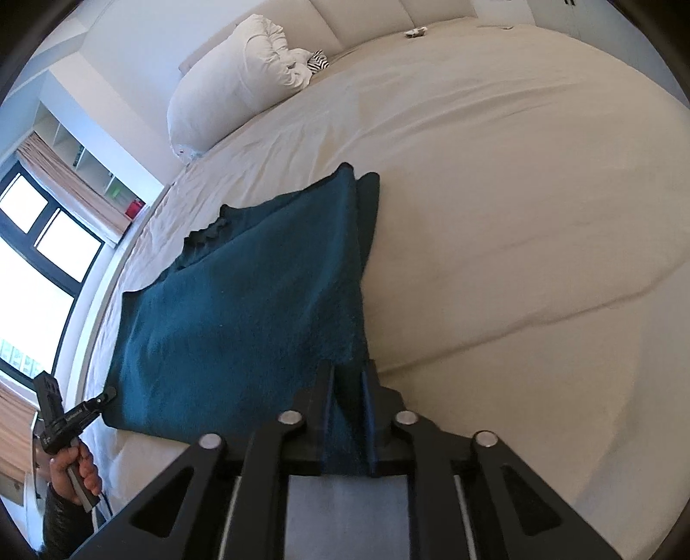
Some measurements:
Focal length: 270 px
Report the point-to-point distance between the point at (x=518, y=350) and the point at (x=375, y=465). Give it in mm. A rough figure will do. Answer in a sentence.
It's about 93 mm.

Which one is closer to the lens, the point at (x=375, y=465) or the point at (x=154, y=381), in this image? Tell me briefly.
The point at (x=375, y=465), I think.

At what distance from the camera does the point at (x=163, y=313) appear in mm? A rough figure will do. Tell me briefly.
Approximately 281 mm.

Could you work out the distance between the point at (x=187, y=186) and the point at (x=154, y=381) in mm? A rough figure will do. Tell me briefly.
Roughly 810 mm in a straight line.

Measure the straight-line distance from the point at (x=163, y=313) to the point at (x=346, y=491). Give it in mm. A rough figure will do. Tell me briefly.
Best guess: 297 mm.

